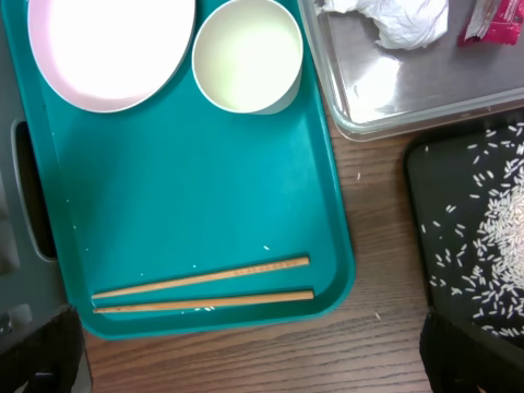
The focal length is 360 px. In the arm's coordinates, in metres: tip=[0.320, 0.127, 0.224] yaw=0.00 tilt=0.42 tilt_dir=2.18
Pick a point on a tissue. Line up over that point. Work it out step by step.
Tissue: pixel (409, 20)
Spot straight below the gripper: (314, 212)
Gap right in the image ~ 0.067 m
Gap up in the image ~ 0.145 m
Image right, in the arm's axes = (cos(yaw), sin(yaw)) = (cos(0.00), sin(0.00)) = (1.000, 0.000)
Image up, in the arm's axes = (-sin(yaw), cos(yaw)) = (0.000, 1.000)
Move = gap right * image right + gap up * image up = 0.067 * (1.000, 0.000) + 0.145 * (0.000, 1.000) = (0.067, 0.145) m
Goal = tip + move = (0.320, 0.127) + (0.067, 0.145) = (0.387, 0.272) m
Distance to move = sqrt(0.067**2 + 0.145**2) = 0.160 m
Lined up already (within 0.02 m)? 0.160 >= 0.02, so no
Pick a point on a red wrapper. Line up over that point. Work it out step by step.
Red wrapper: pixel (495, 26)
Spot straight below the gripper: (314, 212)
Gap right in the image ~ 0.117 m
Gap up in the image ~ 0.133 m
Image right, in the arm's axes = (cos(yaw), sin(yaw)) = (cos(0.00), sin(0.00)) = (1.000, 0.000)
Image up, in the arm's axes = (-sin(yaw), cos(yaw)) = (0.000, 1.000)
Move = gap right * image right + gap up * image up = 0.117 * (1.000, 0.000) + 0.133 * (0.000, 1.000) = (0.117, 0.133) m
Goal = tip + move = (0.320, 0.127) + (0.117, 0.133) = (0.437, 0.260) m
Distance to move = sqrt(0.117**2 + 0.133**2) = 0.177 m
Lined up already (within 0.02 m)? 0.177 >= 0.02, so no
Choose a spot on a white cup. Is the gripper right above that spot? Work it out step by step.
White cup: pixel (247, 48)
Spot straight below the gripper: (314, 212)
Gap right in the image ~ -0.042 m
Gap up in the image ~ 0.121 m
Image right, in the arm's axes = (cos(yaw), sin(yaw)) = (cos(0.00), sin(0.00)) = (1.000, 0.000)
Image up, in the arm's axes = (-sin(yaw), cos(yaw)) = (0.000, 1.000)
Move = gap right * image right + gap up * image up = -0.042 * (1.000, 0.000) + 0.121 * (0.000, 1.000) = (-0.042, 0.121) m
Goal = tip + move = (0.320, 0.127) + (-0.042, 0.121) = (0.278, 0.248) m
Distance to move = sqrt((-0.042)**2 + 0.121**2) = 0.128 m
Lined up (within 0.02 m)? 0.128 >= 0.02, so no
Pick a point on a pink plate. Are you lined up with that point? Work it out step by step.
Pink plate: pixel (108, 44)
Spot straight below the gripper: (314, 212)
Gap right in the image ~ -0.208 m
Gap up in the image ~ 0.162 m
Image right, in the arm's axes = (cos(yaw), sin(yaw)) = (cos(0.00), sin(0.00)) = (1.000, 0.000)
Image up, in the arm's axes = (-sin(yaw), cos(yaw)) = (0.000, 1.000)
Move = gap right * image right + gap up * image up = -0.208 * (1.000, 0.000) + 0.162 * (0.000, 1.000) = (-0.208, 0.162) m
Goal = tip + move = (0.320, 0.127) + (-0.208, 0.162) = (0.112, 0.289) m
Distance to move = sqrt((-0.208)**2 + 0.162**2) = 0.264 m
Lined up (within 0.02 m)? 0.264 >= 0.02, so no
